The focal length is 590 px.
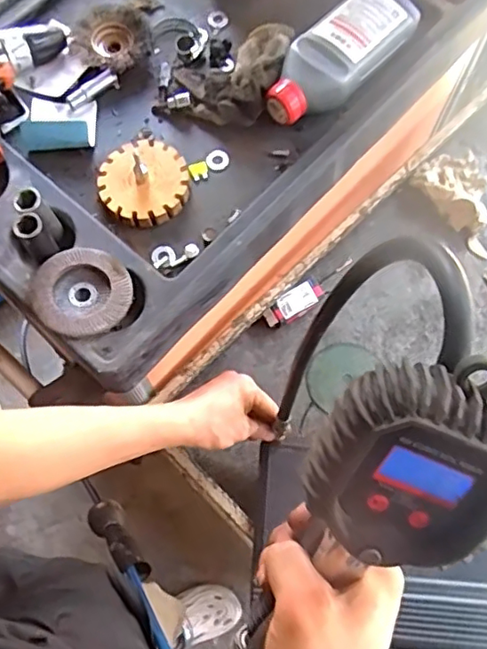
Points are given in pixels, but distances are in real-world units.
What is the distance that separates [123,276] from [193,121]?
0.187 m

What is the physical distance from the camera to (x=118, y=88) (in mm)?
634

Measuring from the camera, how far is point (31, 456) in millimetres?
428

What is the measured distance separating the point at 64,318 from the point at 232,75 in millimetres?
307

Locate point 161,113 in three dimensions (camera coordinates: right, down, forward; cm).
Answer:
(-8.6, -21.8, 62.5)

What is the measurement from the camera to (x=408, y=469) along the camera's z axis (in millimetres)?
237

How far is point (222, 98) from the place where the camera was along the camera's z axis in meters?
0.603

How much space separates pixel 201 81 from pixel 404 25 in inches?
8.16

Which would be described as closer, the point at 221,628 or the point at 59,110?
the point at 59,110

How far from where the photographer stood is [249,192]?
60.9cm

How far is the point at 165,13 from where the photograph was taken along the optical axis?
0.658 m

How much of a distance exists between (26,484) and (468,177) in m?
0.653

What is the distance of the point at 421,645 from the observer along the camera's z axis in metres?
0.536

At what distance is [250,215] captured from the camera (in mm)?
575

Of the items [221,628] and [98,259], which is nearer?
[98,259]

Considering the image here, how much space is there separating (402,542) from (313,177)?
413mm

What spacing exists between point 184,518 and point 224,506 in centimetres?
71.6

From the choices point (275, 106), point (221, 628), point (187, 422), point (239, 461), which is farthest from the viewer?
point (221, 628)

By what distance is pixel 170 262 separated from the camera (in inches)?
22.63

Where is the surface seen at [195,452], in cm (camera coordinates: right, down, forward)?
(-5.7, 15.0, 67.8)

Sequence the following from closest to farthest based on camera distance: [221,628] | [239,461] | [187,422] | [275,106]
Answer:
[187,422] < [275,106] < [239,461] < [221,628]

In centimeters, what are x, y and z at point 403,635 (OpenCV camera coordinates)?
(14.9, 29.0, 53.8)

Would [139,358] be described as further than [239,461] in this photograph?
No
